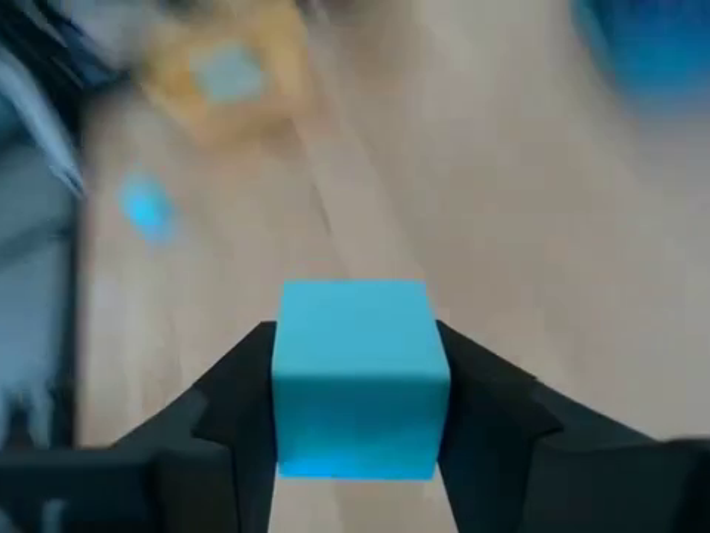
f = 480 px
| the spot at pixel column 340, row 188 depth (from camera) | 14.8 inches. |
| the spot at pixel column 133, row 242 depth estimate | 16.4 inches. |
| far object the spot at pixel column 460, row 64 vs the spot at pixel column 521, row 228 | The spot at pixel column 460, row 64. |
| Euclidean the spot at pixel column 340, row 188–the spot at pixel column 133, row 242 | 7.8 inches. |
| the spot at pixel column 271, row 424 camera range | 3.2 inches. |
| the spot at pixel column 249, row 447 z-depth | 2.6 inches. |
| real distance the spot at pixel column 506, row 230 to the spot at pixel column 271, row 424 | 10.5 inches. |
